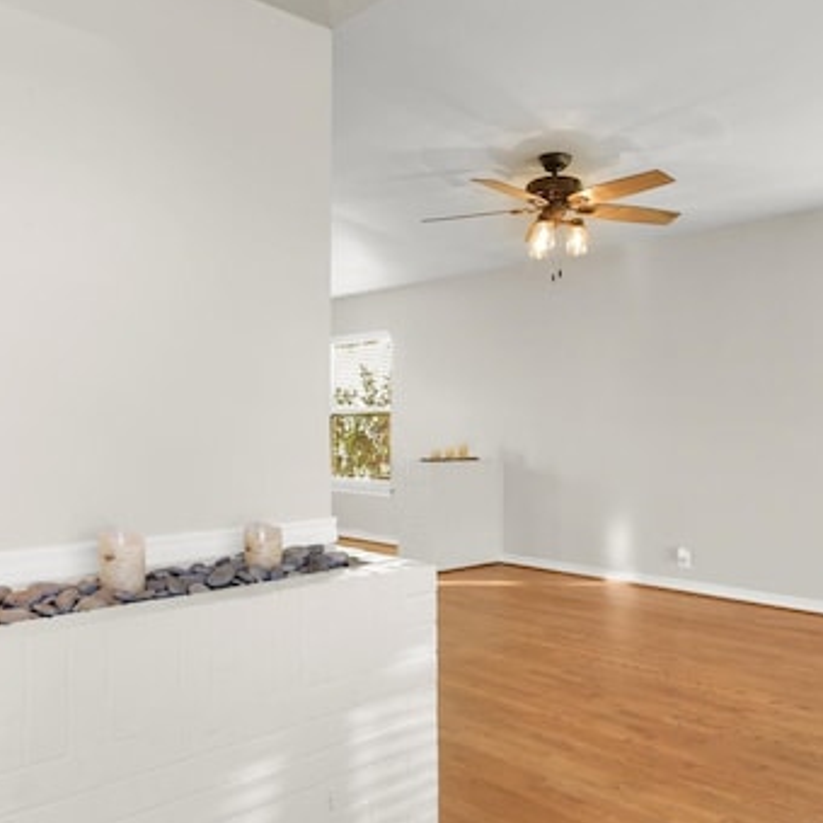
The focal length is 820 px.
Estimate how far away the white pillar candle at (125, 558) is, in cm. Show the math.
Endpoints: (122, 530), (122, 594)
Actual size ~ 14.5 cm
Size in pixels = 594 - 530 = 64 px
Distance = focal length * actual size / size in pixels = 820 * 14.5 / 64 = 185.8 cm
